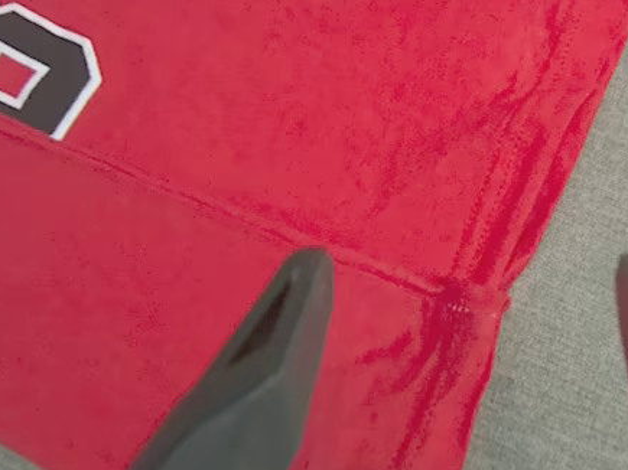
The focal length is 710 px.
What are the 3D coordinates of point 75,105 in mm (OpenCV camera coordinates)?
(-73, -40, 234)

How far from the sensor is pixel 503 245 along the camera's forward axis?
202mm

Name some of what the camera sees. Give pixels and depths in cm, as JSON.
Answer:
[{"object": "garment", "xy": [217, 20], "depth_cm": 23.7}]

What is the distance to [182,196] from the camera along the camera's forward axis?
22.1 cm

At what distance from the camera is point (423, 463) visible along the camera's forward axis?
19.2 cm

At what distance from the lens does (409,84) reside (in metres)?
0.22

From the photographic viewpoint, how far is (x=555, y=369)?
19.5 centimetres

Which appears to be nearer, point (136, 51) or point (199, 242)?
point (199, 242)

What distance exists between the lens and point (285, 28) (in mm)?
234

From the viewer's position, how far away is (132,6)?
24.3cm

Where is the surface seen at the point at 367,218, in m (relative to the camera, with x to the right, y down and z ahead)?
(0.016, -0.005, 0.211)

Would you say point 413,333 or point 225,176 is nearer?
point 413,333

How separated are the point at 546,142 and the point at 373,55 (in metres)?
0.06

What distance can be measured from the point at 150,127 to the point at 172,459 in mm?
168

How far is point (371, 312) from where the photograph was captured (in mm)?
204

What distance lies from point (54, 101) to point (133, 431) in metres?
0.10
